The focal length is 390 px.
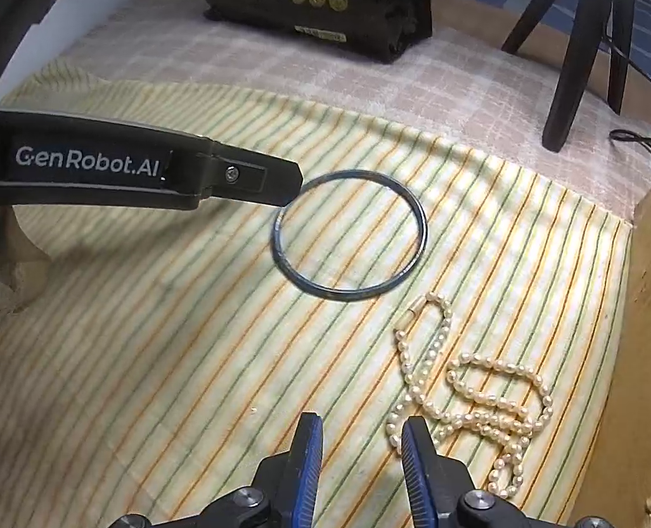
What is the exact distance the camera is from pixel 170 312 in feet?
0.546

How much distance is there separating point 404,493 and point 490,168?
0.530 ft

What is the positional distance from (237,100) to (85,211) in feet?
0.389

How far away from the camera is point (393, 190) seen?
0.190 metres

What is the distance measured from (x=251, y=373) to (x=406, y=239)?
9.0cm

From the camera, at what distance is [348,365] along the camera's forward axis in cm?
14.8

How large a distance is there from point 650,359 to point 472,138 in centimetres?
15.8

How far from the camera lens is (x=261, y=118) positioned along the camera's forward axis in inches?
8.95

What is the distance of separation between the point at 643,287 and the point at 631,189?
0.108 m

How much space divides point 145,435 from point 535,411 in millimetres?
160

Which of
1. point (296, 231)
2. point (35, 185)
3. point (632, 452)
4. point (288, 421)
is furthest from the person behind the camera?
point (296, 231)

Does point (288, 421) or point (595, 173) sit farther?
point (595, 173)

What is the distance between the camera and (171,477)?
0.129 meters

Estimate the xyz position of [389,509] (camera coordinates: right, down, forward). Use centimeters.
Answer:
(2.2, 8.7, 11.8)

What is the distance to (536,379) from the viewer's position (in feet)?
0.442

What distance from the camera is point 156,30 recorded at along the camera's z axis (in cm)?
33.7

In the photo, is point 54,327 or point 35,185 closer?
point 35,185

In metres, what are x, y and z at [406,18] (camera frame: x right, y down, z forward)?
(0.055, -0.187, 0.247)

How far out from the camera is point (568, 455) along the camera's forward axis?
4.68 inches

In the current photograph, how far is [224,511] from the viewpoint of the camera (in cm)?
6.5

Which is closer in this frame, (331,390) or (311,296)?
(331,390)

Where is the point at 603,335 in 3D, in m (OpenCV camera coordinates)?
(0.126, 0.028, 0.143)

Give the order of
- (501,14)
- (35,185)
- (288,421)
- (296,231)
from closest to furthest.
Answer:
(35,185) → (288,421) → (296,231) → (501,14)
